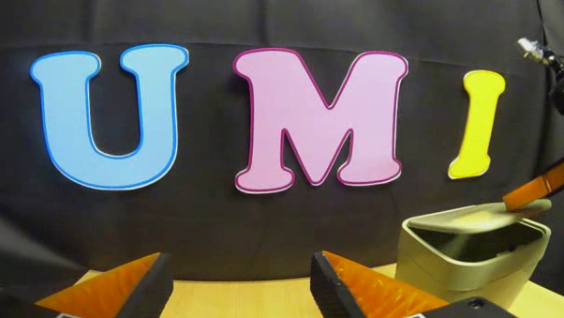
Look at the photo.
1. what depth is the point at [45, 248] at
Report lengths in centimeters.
52.9 cm
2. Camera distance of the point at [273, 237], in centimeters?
63.0 cm
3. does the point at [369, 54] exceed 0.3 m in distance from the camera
yes
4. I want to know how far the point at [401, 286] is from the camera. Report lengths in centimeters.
11.0 cm
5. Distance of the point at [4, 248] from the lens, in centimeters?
45.2 cm
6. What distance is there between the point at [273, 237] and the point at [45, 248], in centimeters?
54.9 cm
